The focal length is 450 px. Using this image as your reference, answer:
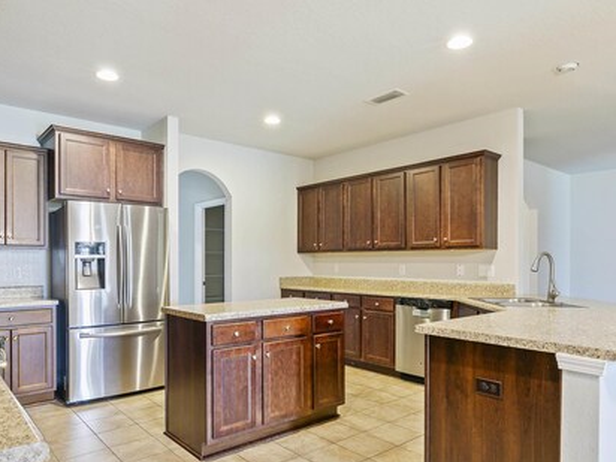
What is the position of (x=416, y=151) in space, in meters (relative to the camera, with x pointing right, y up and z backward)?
(1.18, 0.86, -5.17)

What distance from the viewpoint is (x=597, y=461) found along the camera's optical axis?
1.63 m

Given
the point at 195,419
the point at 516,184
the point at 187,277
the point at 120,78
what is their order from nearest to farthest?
1. the point at 195,419
2. the point at 120,78
3. the point at 516,184
4. the point at 187,277

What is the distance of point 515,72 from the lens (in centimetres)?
352

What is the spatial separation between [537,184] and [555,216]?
811mm

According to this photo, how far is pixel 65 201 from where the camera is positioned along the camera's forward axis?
150 inches

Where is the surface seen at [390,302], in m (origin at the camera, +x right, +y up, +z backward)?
(0.86, -0.76, -4.77)

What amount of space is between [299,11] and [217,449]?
2628mm

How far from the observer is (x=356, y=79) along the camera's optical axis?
363 centimetres

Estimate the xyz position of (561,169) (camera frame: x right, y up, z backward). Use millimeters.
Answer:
(3685, 873, -6957)

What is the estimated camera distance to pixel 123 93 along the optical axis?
12.4 feet

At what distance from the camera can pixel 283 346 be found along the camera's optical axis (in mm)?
3002

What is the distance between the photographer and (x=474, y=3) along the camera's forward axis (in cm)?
259

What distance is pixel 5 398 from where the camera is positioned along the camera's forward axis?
948 millimetres

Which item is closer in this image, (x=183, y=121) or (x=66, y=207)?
(x=66, y=207)

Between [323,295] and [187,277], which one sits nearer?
[323,295]

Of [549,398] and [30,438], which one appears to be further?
[549,398]

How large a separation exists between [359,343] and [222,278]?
2.60 metres

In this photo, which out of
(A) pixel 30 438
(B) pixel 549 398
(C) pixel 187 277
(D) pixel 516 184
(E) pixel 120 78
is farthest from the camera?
(C) pixel 187 277

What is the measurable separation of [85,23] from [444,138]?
11.5ft

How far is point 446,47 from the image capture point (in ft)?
10.2

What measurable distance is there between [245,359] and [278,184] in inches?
139

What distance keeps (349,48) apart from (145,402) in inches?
126
